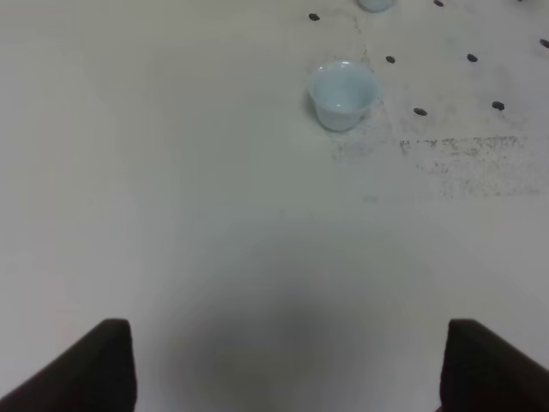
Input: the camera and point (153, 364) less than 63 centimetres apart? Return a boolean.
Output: true
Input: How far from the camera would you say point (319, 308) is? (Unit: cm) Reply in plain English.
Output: It's about 36.1 centimetres away.
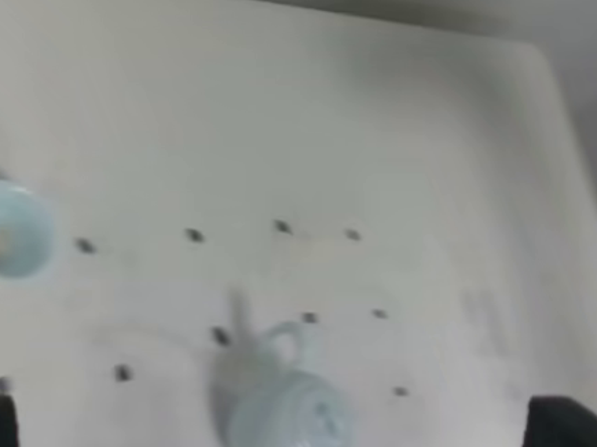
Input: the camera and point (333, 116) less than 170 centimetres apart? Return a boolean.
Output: true
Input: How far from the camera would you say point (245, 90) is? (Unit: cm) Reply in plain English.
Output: It's about 68.1 centimetres away.
